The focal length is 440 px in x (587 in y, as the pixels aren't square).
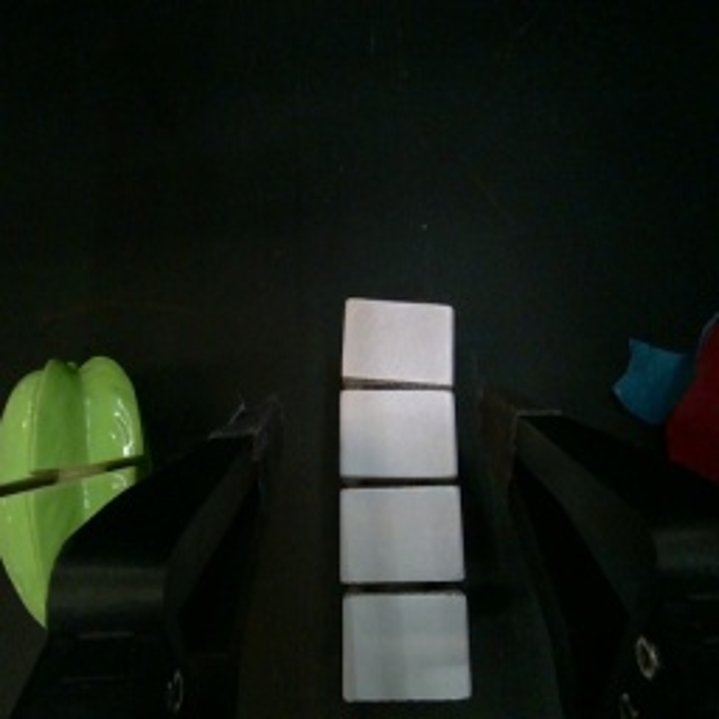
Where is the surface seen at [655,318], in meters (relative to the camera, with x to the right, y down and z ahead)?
(0.113, -0.011, 0.168)

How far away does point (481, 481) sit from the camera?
0.157m

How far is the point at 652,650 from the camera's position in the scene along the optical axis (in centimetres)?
7.3

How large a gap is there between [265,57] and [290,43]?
1.3 centimetres

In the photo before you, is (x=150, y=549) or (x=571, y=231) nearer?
(x=150, y=549)

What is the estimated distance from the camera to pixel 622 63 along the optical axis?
200mm

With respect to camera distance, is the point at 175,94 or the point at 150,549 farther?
the point at 175,94

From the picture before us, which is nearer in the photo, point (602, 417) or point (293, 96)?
point (602, 417)

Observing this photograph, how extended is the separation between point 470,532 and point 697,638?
87 mm

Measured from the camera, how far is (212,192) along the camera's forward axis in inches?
7.51

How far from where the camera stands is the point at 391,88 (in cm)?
20.1

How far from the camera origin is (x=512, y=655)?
0.144 m

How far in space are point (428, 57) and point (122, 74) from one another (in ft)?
0.481

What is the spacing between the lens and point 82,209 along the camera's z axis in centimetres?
19.2

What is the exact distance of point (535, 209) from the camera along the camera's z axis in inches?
7.17

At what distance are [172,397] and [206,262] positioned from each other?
0.044 metres

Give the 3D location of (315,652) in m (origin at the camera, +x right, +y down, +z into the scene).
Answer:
(-0.015, 0.073, 0.145)
